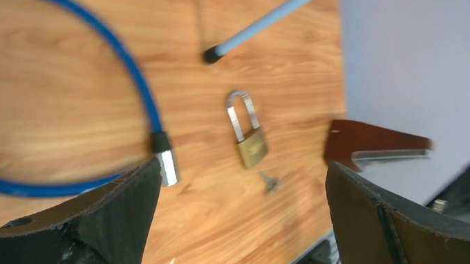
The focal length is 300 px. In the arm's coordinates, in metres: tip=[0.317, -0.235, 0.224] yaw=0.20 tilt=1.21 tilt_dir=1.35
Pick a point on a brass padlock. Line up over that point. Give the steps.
Brass padlock: at (253, 146)
Spot straight below the gripper: (82, 166)
Offset right in the picture ≈ 0.236 m
Offset up in the picture ≈ 0.035 m
Picture right, in the arm's axes = (cos(yaw), sin(yaw)) = (cos(0.20), sin(0.20)) = (0.980, 0.199)
Picture up, in the arm's axes = (-sin(yaw), cos(yaw)) = (-0.199, 0.980)
Move = offset right * picture right + offset up * picture up = 0.236 * (0.980, 0.199) + 0.035 * (-0.199, 0.980) = (0.224, 0.081) m
Goal = tip + move = (0.317, -0.235) + (0.224, 0.081) = (0.541, -0.154) m
Distance to move = sqrt(0.224^2 + 0.081^2) = 0.238 m
Lined up before the move (within 0.02 m)? 0.238 >= 0.02, so no
